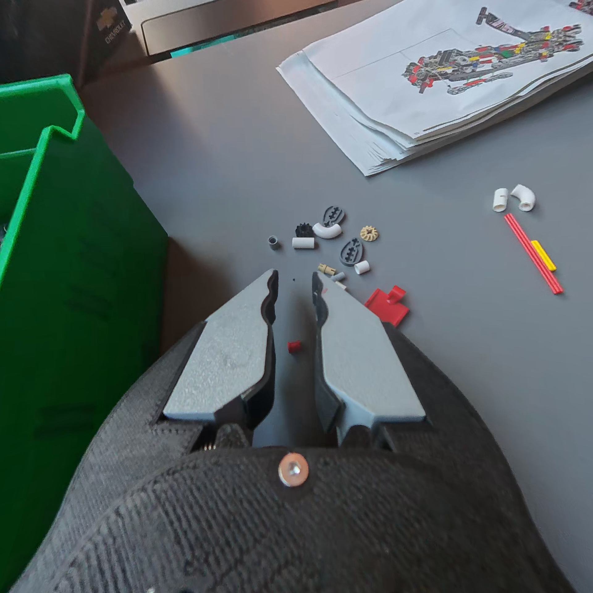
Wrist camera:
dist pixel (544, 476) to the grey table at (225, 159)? 310 mm
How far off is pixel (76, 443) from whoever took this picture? 94 mm
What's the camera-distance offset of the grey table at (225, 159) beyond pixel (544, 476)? 106 mm
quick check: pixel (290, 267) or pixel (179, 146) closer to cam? pixel (290, 267)
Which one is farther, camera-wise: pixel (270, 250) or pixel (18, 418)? pixel (270, 250)
